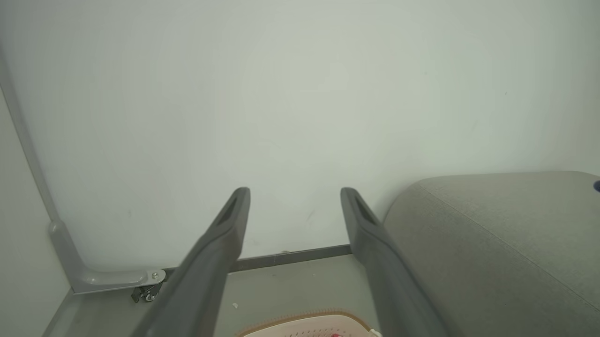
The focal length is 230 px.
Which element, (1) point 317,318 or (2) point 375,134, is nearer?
(1) point 317,318

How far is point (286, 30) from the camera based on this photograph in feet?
1.55

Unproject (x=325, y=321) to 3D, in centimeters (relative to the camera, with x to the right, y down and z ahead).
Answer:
(5.1, 32.2, 46.0)

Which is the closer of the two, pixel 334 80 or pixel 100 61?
pixel 100 61

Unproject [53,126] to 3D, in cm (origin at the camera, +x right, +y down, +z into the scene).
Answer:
(-47.5, -7.0, 41.8)

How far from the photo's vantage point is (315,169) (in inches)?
24.96

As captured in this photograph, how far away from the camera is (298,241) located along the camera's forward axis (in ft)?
2.41

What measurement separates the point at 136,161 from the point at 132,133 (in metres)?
0.06

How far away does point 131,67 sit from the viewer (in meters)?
0.42

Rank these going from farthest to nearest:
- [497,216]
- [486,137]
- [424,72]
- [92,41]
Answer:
1. [486,137]
2. [424,72]
3. [497,216]
4. [92,41]

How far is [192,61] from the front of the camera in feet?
1.47

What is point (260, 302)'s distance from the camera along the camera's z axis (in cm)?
62.4

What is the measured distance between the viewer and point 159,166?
51.1 cm

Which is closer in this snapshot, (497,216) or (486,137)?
(497,216)

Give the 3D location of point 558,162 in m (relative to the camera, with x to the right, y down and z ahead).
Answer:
(1.161, -0.002, 0.976)

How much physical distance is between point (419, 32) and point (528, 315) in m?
0.62

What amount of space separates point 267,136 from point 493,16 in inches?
26.56

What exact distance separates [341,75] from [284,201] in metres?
0.36

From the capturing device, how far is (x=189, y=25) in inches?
16.60

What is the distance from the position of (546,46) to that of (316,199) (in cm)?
86.0

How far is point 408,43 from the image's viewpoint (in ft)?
1.82

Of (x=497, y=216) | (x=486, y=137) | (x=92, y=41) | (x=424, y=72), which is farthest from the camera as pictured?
(x=486, y=137)

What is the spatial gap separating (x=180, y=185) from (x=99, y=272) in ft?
0.98
